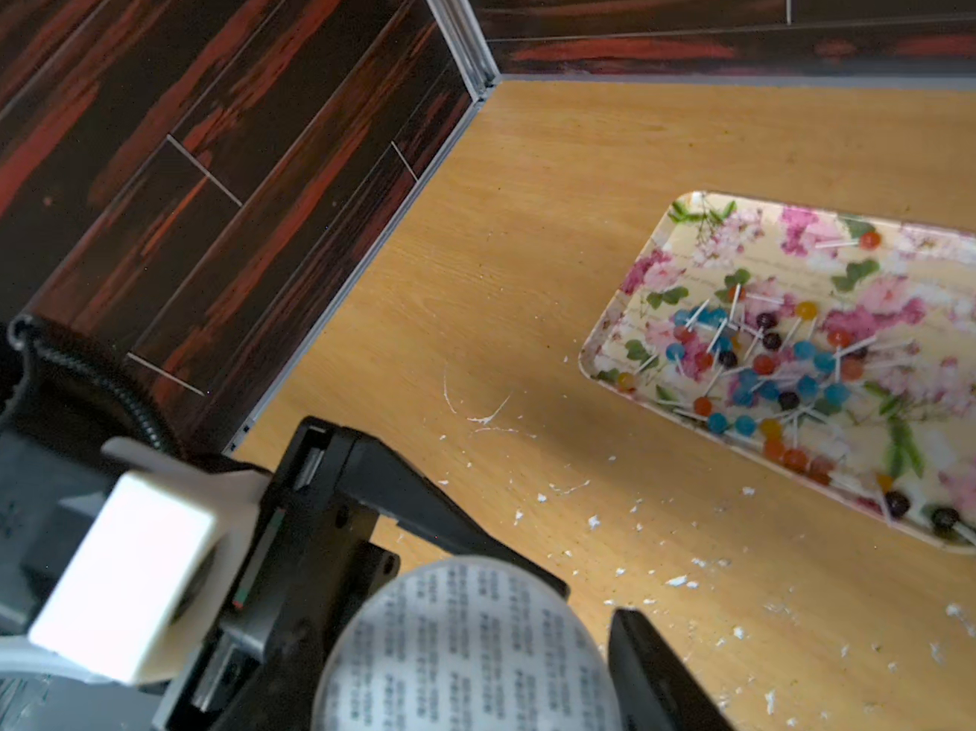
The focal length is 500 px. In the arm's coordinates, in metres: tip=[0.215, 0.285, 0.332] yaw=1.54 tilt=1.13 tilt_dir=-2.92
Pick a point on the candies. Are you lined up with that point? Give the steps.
Candies: at (767, 365)
Going straight down, the gripper lands at: (687, 707)
Error right in the picture ≈ 0.113 m
Error up in the picture ≈ 0.212 m
Picture right, in the arm's axes = (cos(yaw), sin(yaw)) = (cos(1.54), sin(1.54)) = (0.031, 1.000)
Picture up, in the arm's axes = (-sin(yaw), cos(yaw)) = (-1.000, 0.031)
Move = error right × picture right + error up × picture up = 0.113 × (0.031, 1.000) + 0.212 × (-1.000, 0.031) = (-0.208, 0.120) m
Goal = tip + move = (0.215, 0.285) + (-0.208, 0.120) = (0.007, 0.405) m
Length of the move = √((-0.208)² + 0.120²) = 0.240 m
Lined up (within 0.02 m)? 0.240 ≥ 0.02, so no
